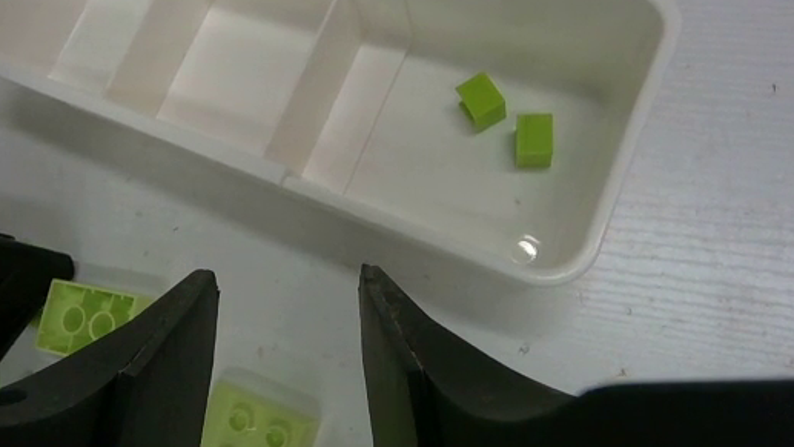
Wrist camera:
<question>Suppose the image is cut down the middle and the two halves trade places. Would the part of the white tray @ (154, 6) then sit in the right-hand half?</question>
<answer>yes</answer>
<question>Scanned at equal distance, which of the white tray @ (154, 6) or the square lime brick @ (484, 106) would fill more pixels of a time-of-flight sensor's image?</question>
<answer>the white tray</answer>
<question>Would recording the width of the square lime brick @ (484, 106) in place of the width of the white tray @ (154, 6) overestimate or underestimate the true width of the white tray @ (154, 6)?</question>
<answer>underestimate</answer>
